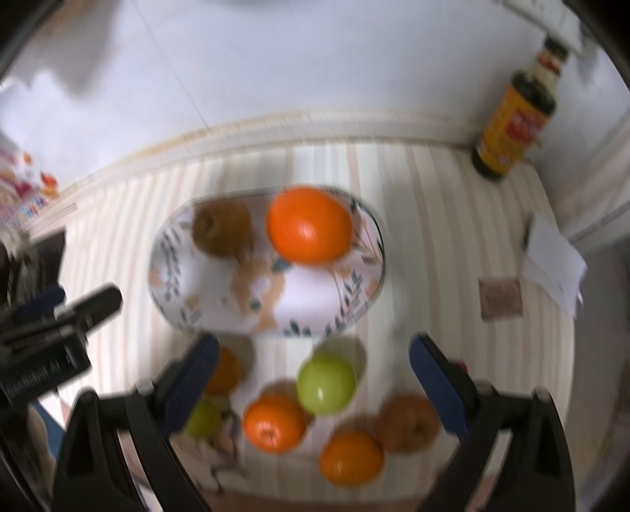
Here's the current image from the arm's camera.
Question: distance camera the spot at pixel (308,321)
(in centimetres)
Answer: 23.1 centimeters

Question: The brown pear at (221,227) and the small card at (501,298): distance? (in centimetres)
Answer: 32.5 centimeters

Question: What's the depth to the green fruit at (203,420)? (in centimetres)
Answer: 19.3 centimeters

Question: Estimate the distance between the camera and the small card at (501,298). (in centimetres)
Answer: 23.0 centimeters

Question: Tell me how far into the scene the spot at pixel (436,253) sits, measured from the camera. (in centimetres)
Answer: 25.3 centimeters

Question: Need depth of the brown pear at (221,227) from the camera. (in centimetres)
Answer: 21.7 centimeters

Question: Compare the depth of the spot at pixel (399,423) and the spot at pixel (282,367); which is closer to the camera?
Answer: the spot at pixel (399,423)

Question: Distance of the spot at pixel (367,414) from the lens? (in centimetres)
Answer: 21.6 centimeters

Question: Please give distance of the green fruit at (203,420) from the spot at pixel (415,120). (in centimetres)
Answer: 43.3 centimeters

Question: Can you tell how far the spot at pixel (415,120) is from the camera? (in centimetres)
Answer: 26.0 centimeters

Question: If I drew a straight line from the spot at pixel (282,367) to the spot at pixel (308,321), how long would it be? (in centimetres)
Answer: 5.9 centimeters

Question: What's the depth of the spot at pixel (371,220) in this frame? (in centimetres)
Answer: 24.0 centimeters

